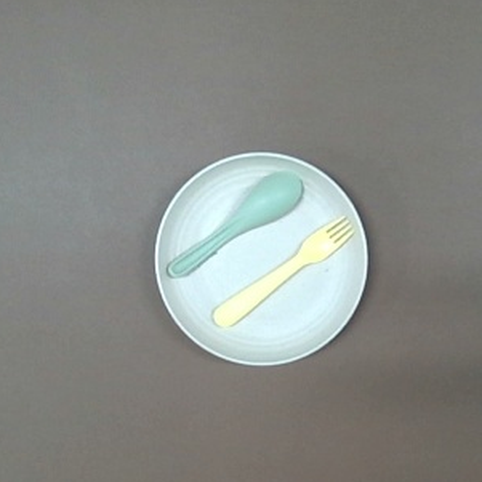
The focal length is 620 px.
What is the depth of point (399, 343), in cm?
61.5
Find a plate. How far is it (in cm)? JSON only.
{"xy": [311, 308], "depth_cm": 60.4}
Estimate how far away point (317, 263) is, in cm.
59.7
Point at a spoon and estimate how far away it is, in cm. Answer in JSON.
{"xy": [274, 196], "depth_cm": 57.5}
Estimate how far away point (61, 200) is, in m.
0.592
